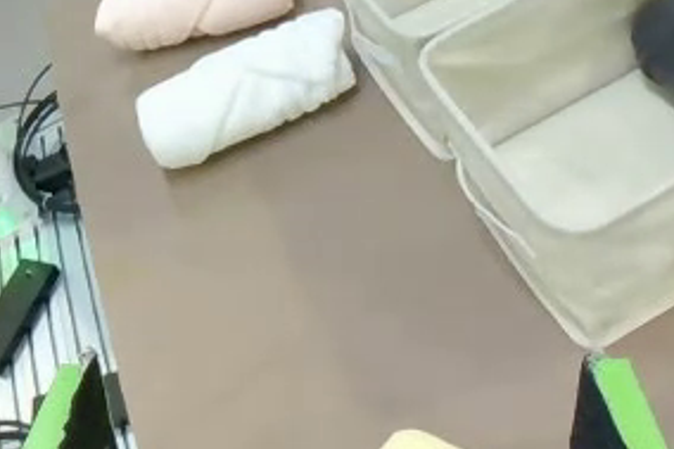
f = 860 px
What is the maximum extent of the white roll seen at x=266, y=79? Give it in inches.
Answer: 8 in
